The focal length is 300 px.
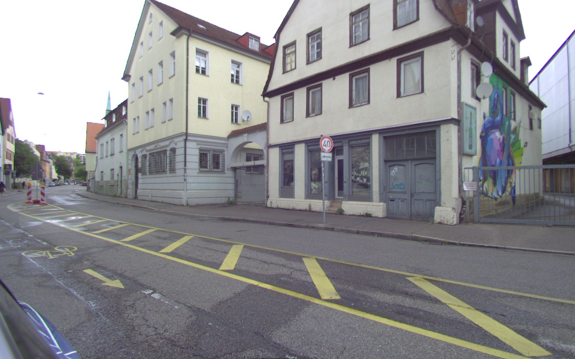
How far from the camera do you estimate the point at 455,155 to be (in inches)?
416

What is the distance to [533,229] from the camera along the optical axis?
918 centimetres

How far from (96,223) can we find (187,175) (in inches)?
319

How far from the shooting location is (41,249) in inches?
264

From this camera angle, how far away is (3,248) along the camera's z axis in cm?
684

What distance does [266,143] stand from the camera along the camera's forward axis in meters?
18.0

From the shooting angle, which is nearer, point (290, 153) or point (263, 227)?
point (263, 227)

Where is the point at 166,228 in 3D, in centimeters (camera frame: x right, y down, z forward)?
(-390, 163, 997)

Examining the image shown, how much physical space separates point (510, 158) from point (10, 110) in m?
64.1

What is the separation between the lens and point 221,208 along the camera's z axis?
57.8ft

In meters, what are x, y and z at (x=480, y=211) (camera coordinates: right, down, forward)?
(6.99, 1.13, 10.60)

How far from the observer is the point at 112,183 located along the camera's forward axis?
32.5 metres

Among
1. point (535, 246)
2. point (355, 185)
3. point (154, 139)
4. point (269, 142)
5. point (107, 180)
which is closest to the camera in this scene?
point (535, 246)

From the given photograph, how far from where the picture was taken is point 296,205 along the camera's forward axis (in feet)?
51.6

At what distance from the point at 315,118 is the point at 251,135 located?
5512 millimetres

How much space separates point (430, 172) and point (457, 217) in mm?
1891

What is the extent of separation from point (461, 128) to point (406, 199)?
10.4ft

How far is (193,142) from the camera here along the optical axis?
19518 millimetres

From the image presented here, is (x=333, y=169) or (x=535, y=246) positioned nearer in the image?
(x=535, y=246)

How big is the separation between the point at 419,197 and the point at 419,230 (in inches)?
99.2

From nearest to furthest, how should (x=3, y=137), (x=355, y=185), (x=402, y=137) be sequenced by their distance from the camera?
(x=402, y=137)
(x=355, y=185)
(x=3, y=137)

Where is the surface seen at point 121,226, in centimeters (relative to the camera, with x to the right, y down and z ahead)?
(-566, 164, 1045)
